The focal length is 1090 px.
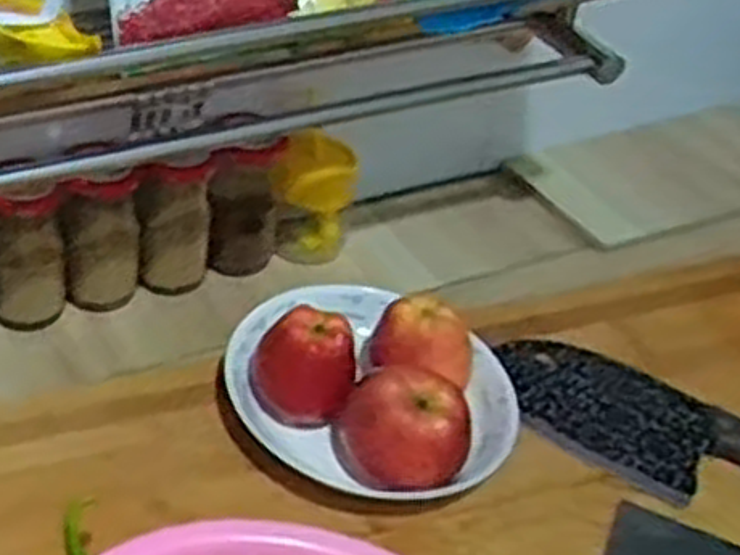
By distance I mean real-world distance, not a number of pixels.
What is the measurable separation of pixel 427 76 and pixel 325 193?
0.120m

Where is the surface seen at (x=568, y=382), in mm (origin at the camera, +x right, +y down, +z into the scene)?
(123, 67, 823)

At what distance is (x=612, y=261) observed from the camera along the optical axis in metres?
0.968

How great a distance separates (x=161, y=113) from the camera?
29.07 inches

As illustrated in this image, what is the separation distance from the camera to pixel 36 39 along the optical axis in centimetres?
56.6

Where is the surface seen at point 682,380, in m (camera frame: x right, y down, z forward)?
(0.200, 0.065, 0.852)

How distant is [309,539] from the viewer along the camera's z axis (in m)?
0.575

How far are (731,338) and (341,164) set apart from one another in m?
0.294

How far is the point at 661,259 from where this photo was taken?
3.195 feet

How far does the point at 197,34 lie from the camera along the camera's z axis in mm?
632

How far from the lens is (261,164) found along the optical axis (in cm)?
82.8

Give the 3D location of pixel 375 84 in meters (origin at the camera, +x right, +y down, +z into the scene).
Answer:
(0.000, -0.148, 0.851)

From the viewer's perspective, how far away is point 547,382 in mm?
821

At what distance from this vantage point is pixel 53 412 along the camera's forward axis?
70.8cm
